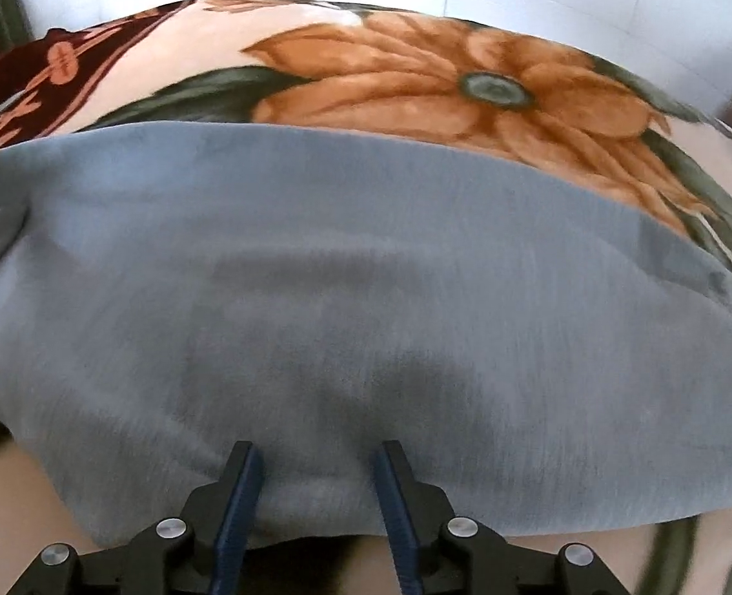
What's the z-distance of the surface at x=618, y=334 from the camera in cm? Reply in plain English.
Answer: 14.1cm, roughly.
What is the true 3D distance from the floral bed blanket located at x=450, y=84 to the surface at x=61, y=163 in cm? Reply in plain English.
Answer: ~33.1cm
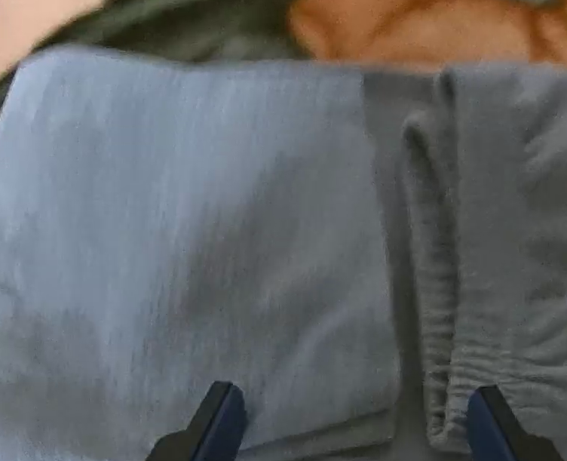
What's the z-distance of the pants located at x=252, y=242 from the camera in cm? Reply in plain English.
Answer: 15.7cm, roughly.
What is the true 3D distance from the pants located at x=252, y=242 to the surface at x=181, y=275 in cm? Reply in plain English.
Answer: ~2.6cm
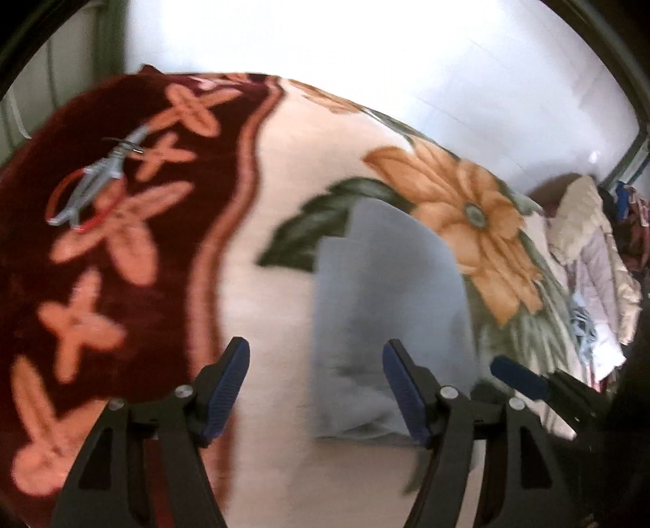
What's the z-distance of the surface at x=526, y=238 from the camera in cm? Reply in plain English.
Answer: 47.4cm, roughly.
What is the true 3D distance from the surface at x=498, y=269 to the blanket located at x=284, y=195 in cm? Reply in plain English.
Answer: ~38.7cm
